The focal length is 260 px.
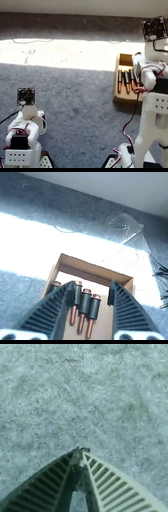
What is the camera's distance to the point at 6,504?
9.3 cm

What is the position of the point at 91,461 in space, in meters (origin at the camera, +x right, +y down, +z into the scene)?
(0.004, 0.016, 0.122)

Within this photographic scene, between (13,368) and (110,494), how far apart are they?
103mm

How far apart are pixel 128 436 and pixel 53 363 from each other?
2.51 inches

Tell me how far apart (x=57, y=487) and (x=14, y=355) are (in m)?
0.095

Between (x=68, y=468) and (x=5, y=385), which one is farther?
(x=5, y=385)

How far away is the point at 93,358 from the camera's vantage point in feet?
0.526

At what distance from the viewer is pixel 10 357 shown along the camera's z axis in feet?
0.535

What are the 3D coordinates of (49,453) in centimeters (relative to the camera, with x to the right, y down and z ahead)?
(-2.0, 1.5, 15.2)

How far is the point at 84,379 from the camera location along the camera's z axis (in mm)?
158

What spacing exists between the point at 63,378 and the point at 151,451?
0.069 m

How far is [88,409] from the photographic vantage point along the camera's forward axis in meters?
0.155

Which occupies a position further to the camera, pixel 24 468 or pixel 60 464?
pixel 24 468

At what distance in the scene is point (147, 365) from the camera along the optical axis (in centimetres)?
15.8

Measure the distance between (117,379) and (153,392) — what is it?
2.3 centimetres

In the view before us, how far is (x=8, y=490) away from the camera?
0.151m

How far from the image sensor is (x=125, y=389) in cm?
15.6

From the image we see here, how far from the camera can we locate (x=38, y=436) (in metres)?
0.154

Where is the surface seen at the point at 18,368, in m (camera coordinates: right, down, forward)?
(-0.040, -0.036, 0.161)
